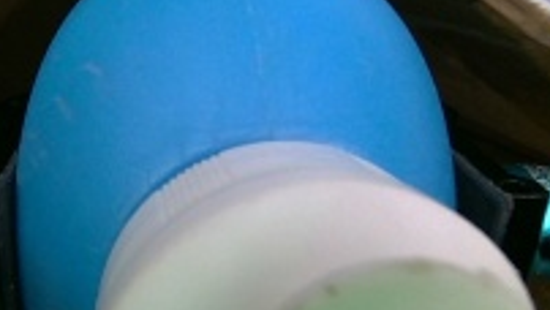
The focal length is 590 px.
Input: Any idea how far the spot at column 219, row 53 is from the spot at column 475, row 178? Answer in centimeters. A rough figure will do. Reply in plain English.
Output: About 5 centimetres, straight-line.
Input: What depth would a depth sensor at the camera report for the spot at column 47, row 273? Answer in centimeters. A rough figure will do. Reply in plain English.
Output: 8 centimetres, roughly.
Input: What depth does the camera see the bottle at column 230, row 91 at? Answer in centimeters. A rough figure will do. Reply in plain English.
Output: 7 centimetres.
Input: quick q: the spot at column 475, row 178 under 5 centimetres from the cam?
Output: no
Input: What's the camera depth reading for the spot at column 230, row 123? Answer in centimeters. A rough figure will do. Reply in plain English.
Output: Looks like 7 centimetres.
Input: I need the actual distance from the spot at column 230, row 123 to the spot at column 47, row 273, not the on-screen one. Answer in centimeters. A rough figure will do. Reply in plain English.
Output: ~3 centimetres
